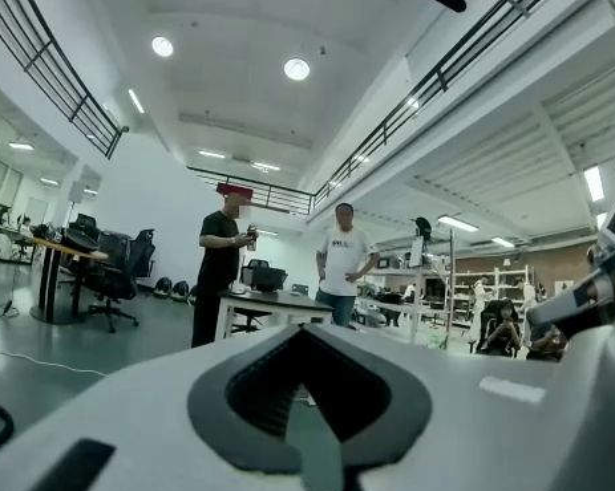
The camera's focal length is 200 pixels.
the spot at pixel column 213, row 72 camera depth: 161 in
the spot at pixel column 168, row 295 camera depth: 135 in
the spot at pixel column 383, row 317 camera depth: 109 in
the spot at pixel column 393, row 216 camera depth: 184 in
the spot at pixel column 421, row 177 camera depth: 109 in
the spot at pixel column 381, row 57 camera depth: 115 in
